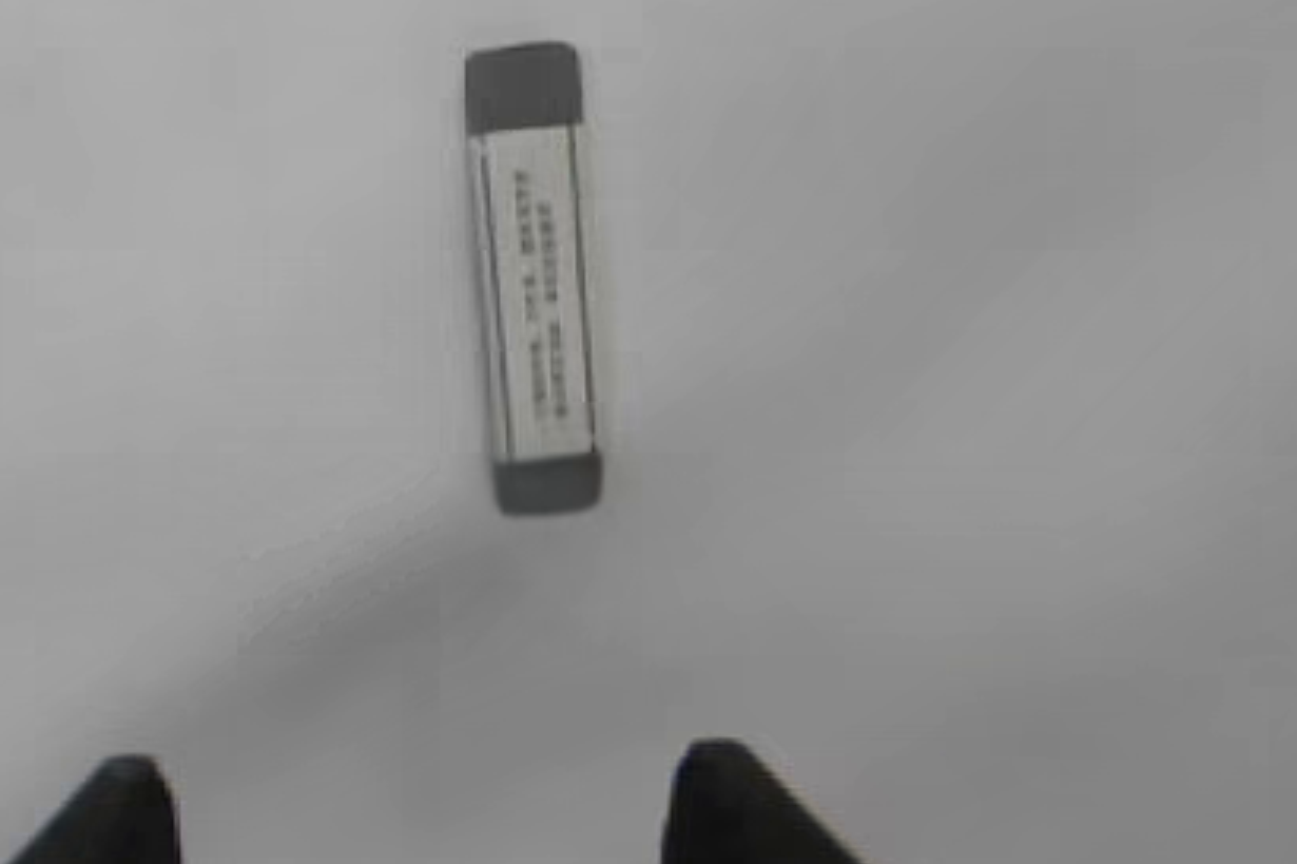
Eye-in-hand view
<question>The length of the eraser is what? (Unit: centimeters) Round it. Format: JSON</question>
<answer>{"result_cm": 6}</answer>
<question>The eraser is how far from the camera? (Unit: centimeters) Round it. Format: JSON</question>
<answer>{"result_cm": 21}</answer>
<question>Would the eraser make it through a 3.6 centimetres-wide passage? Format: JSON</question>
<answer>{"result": true}</answer>
